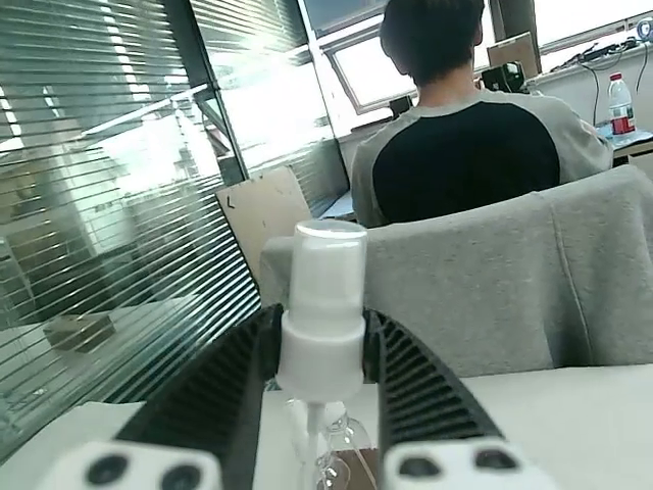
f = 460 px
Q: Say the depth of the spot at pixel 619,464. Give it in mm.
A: 395 millimetres.
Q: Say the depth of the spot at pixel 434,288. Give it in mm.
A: 559 millimetres.
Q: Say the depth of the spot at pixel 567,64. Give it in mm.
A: 2262 millimetres.
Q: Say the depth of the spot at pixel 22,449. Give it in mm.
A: 694 millimetres.
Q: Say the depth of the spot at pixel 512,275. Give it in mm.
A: 540 millimetres.
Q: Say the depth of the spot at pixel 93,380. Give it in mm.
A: 904 millimetres.
